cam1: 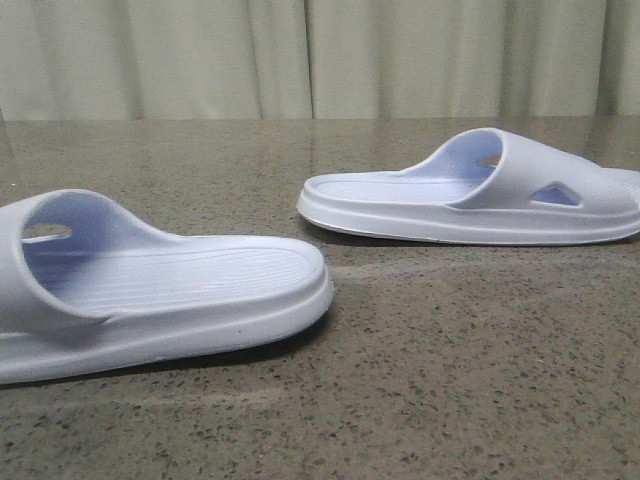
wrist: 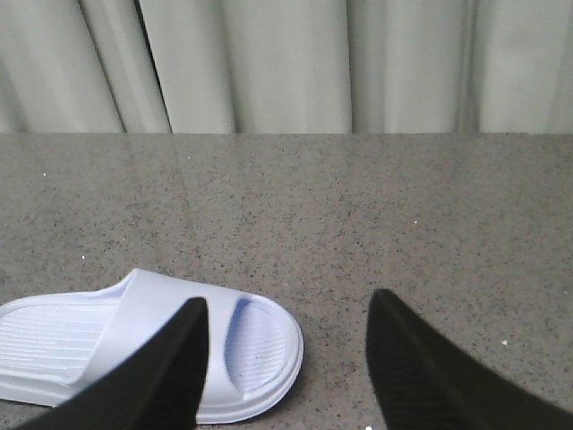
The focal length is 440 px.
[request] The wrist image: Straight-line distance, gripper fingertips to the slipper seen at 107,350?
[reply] 19.1 cm
